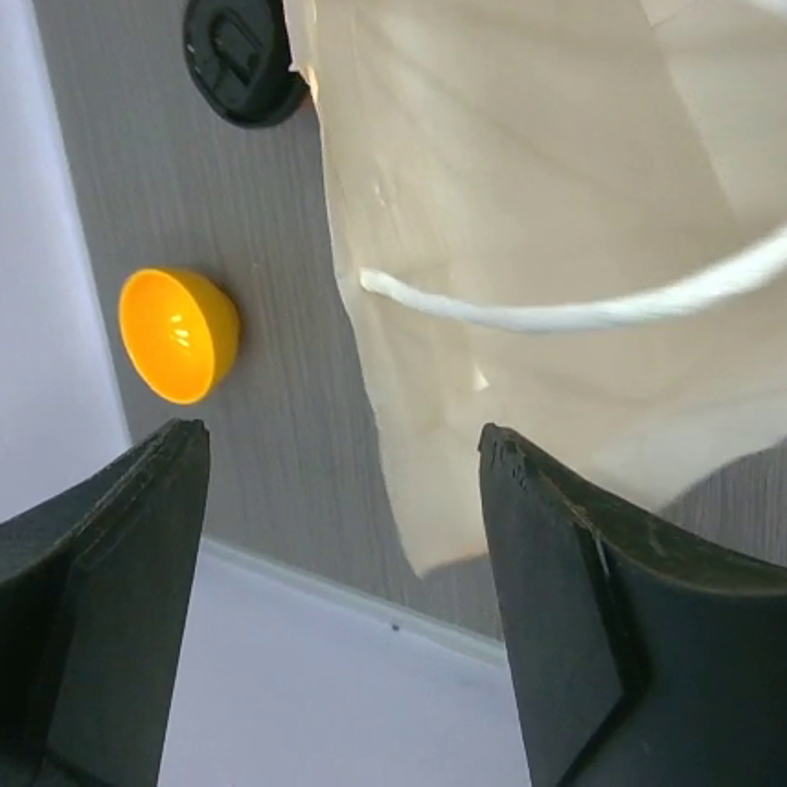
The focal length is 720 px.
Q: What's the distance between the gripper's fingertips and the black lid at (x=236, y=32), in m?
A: 0.29 m.
